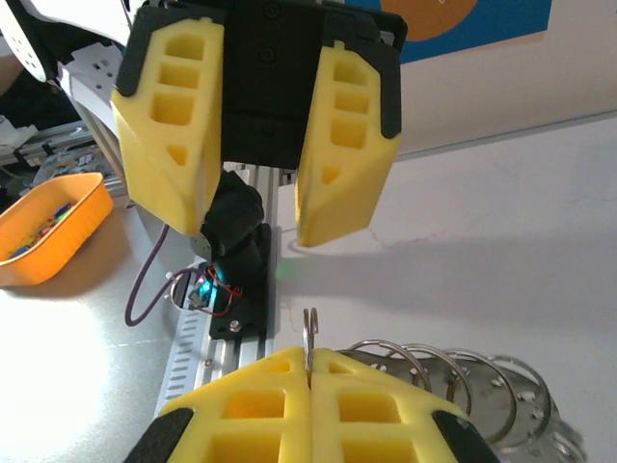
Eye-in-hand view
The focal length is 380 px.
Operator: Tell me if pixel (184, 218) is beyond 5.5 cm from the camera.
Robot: Yep
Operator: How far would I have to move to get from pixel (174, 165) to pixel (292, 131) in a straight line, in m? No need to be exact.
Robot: 0.08 m
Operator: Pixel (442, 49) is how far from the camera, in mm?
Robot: 638 mm
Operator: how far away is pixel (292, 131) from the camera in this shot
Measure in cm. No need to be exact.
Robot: 16 cm
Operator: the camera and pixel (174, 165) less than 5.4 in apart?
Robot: Yep
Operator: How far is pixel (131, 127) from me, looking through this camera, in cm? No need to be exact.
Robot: 9 cm
